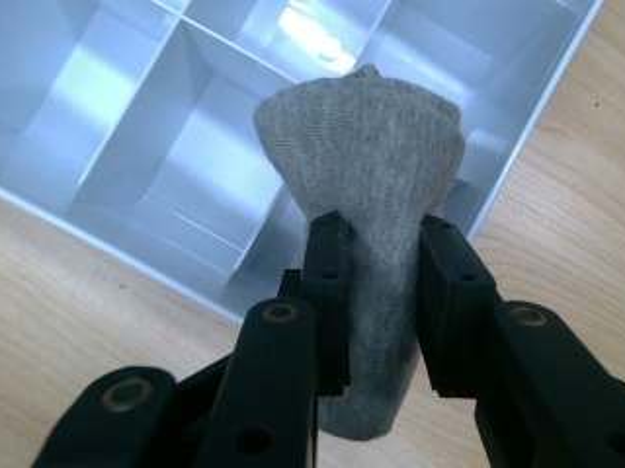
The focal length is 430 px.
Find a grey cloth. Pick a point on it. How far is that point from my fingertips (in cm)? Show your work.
Where the fingertips would meet: at (378, 258), depth ≈ 11.2 cm
Grey cloth: at (362, 139), depth ≈ 8.6 cm
Ahead = object depth - fingertip depth = 8.6 - 11.2 = -2.6 cm
Right of the fingertips ≈ -0.5 cm
Down from the fingertips ≈ -2.6 cm
Distance = √(ahead² + right² + down²) = √((-2.6)² + (-0.5)² + (-2.6)²) = 3.7 cm
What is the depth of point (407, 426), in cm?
21.5
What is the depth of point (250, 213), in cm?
20.7
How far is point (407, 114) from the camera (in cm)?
8.4
